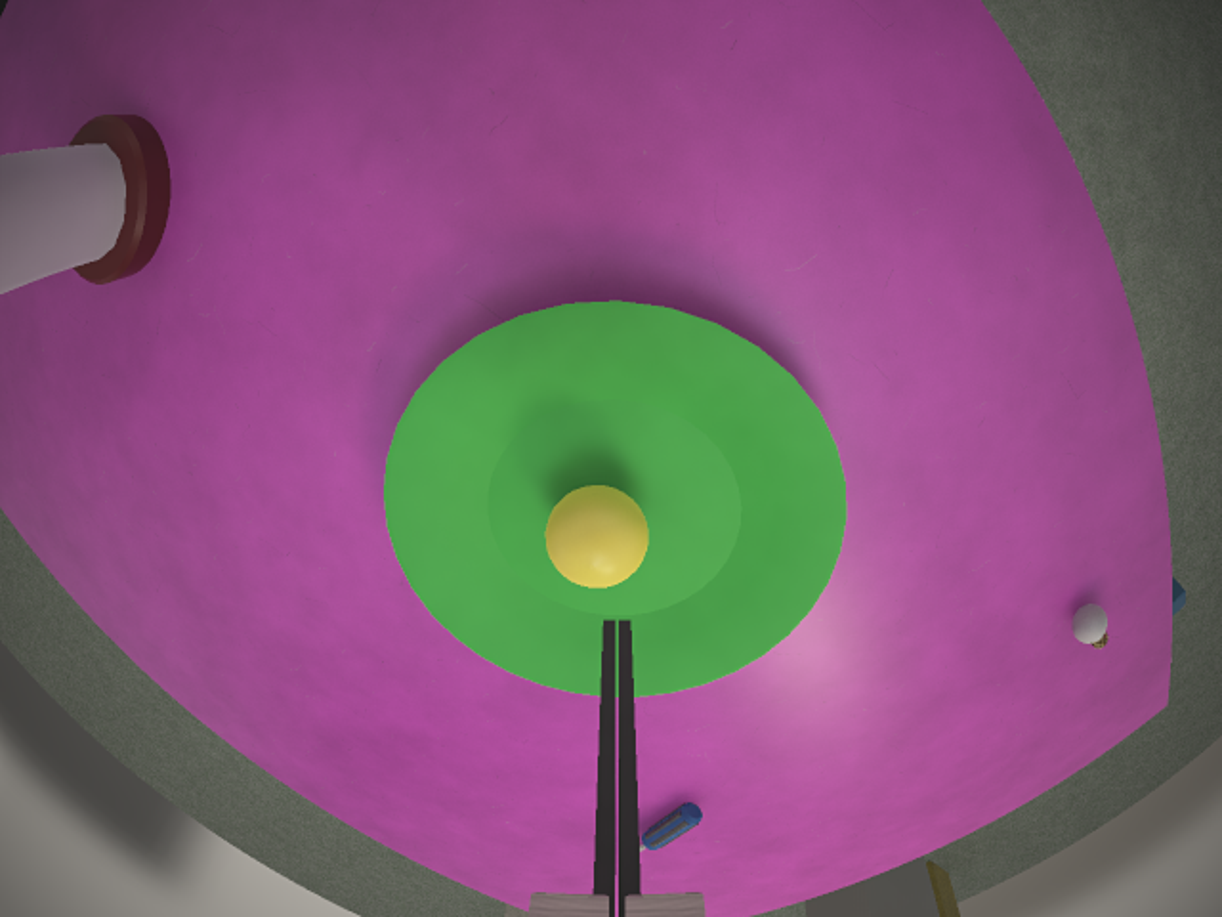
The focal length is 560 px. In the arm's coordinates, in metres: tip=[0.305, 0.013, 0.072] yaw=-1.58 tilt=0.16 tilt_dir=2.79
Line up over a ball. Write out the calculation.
Ball: at (596, 535)
Where the gripper would land: (623, 557)
Gap right in the image: about -0.010 m
Gap up in the image: about 0.010 m
Image right, in the arm's axes = (cos(yaw), sin(yaw)) = (cos(-1.58), sin(-1.58)) = (-0.009, -1.000)
Image up, in the arm's axes = (-sin(yaw), cos(yaw)) = (1.000, -0.009)
Move = gap right * image right + gap up * image up = -0.010 * (-0.009, -1.000) + 0.010 * (1.000, -0.009) = (0.010, 0.010) m
Target = tip + move = (0.305, 0.013) + (0.010, 0.010) = (0.315, 0.023) m
Length of the move = sqrt(0.010^2 + 0.010^2) = 0.014 m
Already lined up (within 0.02 m)? 0.014 < 0.02, so yes
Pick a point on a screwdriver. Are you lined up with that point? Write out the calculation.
Screwdriver: at (671, 826)
Where the gripper would land: (623, 557)
Gap right in the image: about 0.038 m
Gap up in the image: about -0.283 m
Image right, in the arm's axes = (cos(yaw), sin(yaw)) = (cos(-1.58), sin(-1.58)) = (-0.009, -1.000)
Image up, in the arm's axes = (-sin(yaw), cos(yaw)) = (1.000, -0.009)
Move = gap right * image right + gap up * image up = 0.038 * (-0.009, -1.000) + (-0.283) * (1.000, -0.009) = (-0.283, -0.035) m
Target = tip + move = (0.305, 0.013) + (-0.283, -0.035) = (0.022, -0.022) m
Length of the move = sqrt((-0.283)^2 + (-0.035)^2) = 0.285 m
Lined up (within 0.02 m)? 0.285 >= 0.02, so no
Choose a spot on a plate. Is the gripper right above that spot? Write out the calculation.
Plate: at (644, 434)
Where the gripper would land: (623, 557)
Gap right in the image: about 0.008 m
Gap up in the image: about 0.034 m
Image right, in the arm's axes = (cos(yaw), sin(yaw)) = (cos(-1.58), sin(-1.58)) = (-0.009, -1.000)
Image up, in the arm's axes = (-sin(yaw), cos(yaw)) = (1.000, -0.009)
Move = gap right * image right + gap up * image up = 0.008 * (-0.009, -1.000) + 0.034 * (1.000, -0.009) = (0.034, -0.008) m
Target = tip + move = (0.305, 0.013) + (0.034, -0.008) = (0.339, 0.005) m
Length of the move = sqrt(0.034^2 + (-0.008)^2) = 0.035 m
Lined up (within 0.02 m)? 0.035 >= 0.02, so no
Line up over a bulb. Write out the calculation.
Bulb: at (1091, 625)
Where the gripper would land: (623, 557)
Gap right in the image: about 0.298 m
Gap up in the image: about -0.080 m
Image right, in the arm's axes = (cos(yaw), sin(yaw)) = (cos(-1.58), sin(-1.58)) = (-0.009, -1.000)
Image up, in the arm's axes = (-sin(yaw), cos(yaw)) = (1.000, -0.009)
Move = gap right * image right + gap up * image up = 0.298 * (-0.009, -1.000) + (-0.080) * (1.000, -0.009) = (-0.083, -0.297) m
Target = tip + move = (0.305, 0.013) + (-0.083, -0.297) = (0.222, -0.284) m
Length of the move = sqrt((-0.083)^2 + (-0.297)^2) = 0.308 m
Already lined up (within 0.02 m)? 0.308 >= 0.02, so no
